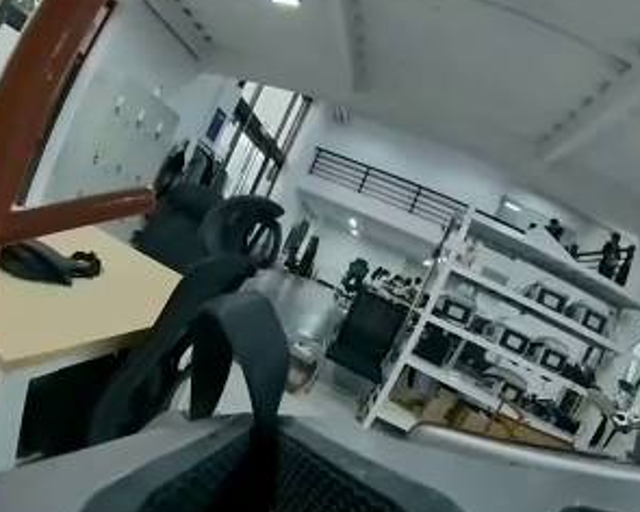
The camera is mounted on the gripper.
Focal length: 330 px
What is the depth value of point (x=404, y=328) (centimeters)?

about 265 cm

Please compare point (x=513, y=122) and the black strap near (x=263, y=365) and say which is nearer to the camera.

the black strap near (x=263, y=365)

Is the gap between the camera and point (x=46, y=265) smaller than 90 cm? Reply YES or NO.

YES

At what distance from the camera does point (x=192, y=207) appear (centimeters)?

about 159 cm

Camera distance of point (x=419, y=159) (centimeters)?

about 419 cm

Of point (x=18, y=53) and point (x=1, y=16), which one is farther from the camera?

point (x=1, y=16)

